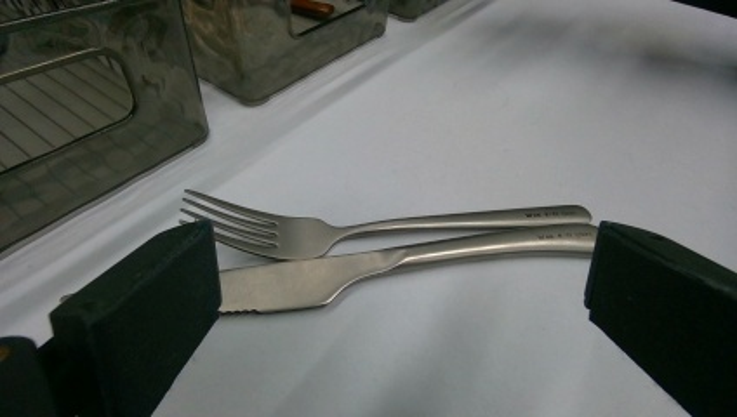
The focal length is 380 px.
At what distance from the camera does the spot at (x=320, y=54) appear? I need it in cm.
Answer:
25.4 centimeters, roughly.
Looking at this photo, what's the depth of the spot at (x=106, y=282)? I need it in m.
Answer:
That's 0.061 meters.
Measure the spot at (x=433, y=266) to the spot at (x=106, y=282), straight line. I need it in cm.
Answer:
My estimate is 13.0 centimeters.
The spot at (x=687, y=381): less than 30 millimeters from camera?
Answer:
nope
